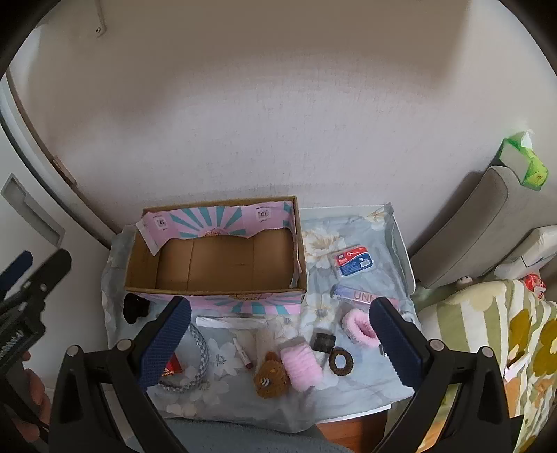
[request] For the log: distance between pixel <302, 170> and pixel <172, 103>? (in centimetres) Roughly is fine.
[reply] Estimated: 23 centimetres.
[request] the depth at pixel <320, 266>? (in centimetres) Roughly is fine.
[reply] 39 centimetres.
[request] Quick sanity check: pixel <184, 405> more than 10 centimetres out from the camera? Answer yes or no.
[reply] Yes.
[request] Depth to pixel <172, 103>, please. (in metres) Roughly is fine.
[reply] 0.23 metres, roughly.
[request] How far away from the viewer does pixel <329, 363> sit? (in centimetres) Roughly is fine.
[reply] Maybe 30 centimetres.
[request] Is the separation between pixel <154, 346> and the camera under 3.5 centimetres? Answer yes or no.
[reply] No.
